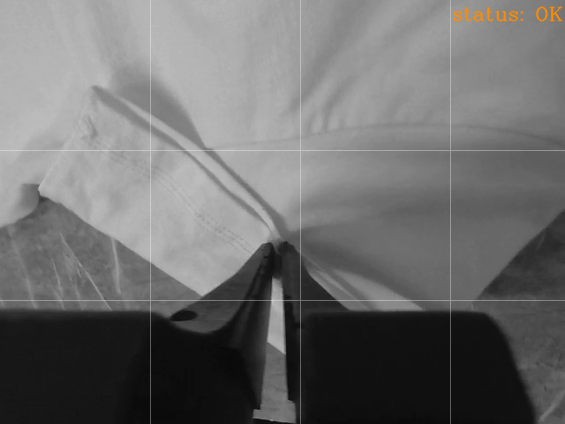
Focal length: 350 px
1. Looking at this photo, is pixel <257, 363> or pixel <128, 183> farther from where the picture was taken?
Pixel <128, 183> is more distant.
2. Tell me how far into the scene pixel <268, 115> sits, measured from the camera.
Looks like 0.130 m.
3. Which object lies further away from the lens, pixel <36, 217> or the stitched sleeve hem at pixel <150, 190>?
That's pixel <36, 217>.
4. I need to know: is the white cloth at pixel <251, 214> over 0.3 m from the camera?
no
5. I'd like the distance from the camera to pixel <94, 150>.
The camera is 0.158 m from pixel <94, 150>.
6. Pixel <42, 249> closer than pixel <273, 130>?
no
